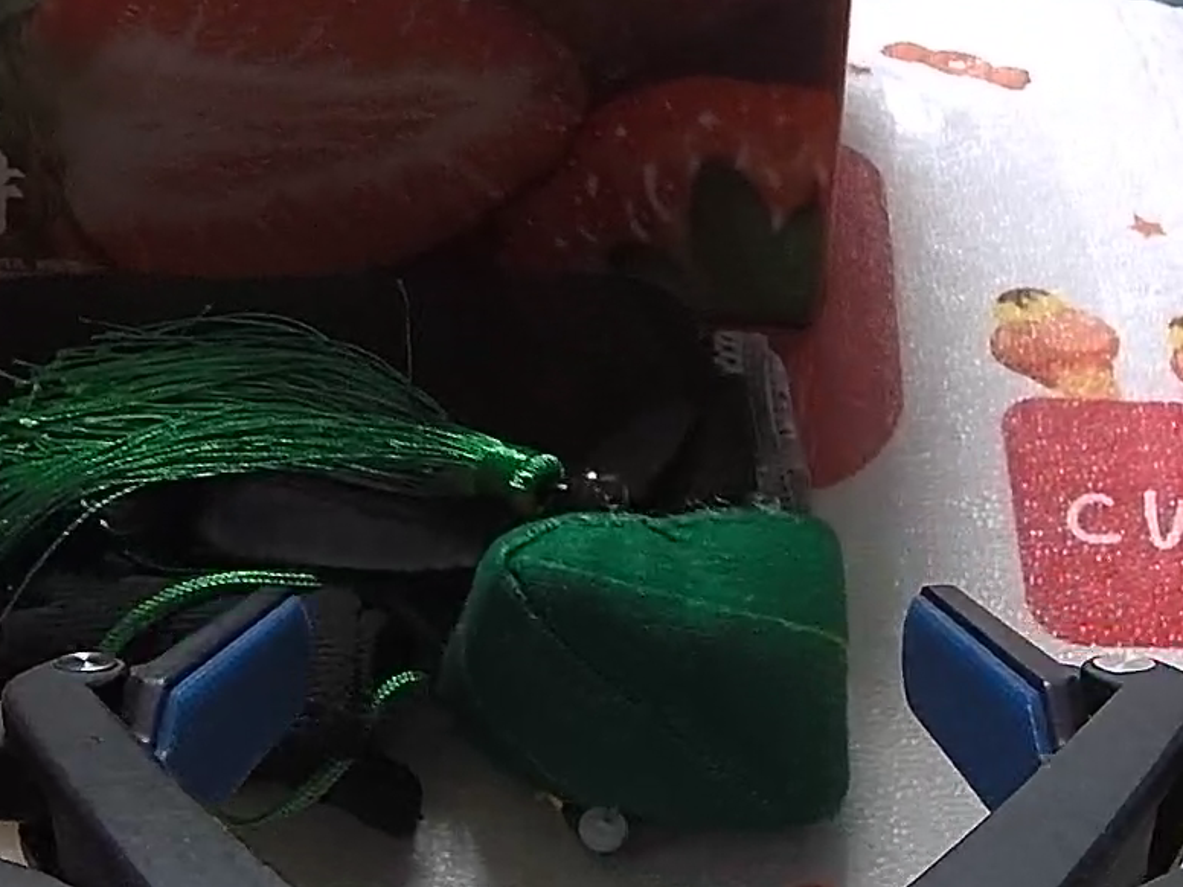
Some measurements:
- If you stuck a marker halfway between the black eye mask and the green tassel, which side of the marker would the green tassel be on, left or right?
(1) right (2) left
- (2) left
- Knock the black eye mask into the green tassel: which way does the green tassel go on camera, left or right?
(1) left (2) right
- (1) left
- Sweeping a ruler's edge top-to-bottom across the picture, which object does it meet first, the green felt pouch or the black eye mask?
(1) the green felt pouch (2) the black eye mask
- (2) the black eye mask
- If the photo is cropped starting at the upper edge, would the green felt pouch be removed before the green tassel?
(1) no (2) yes
- (1) no
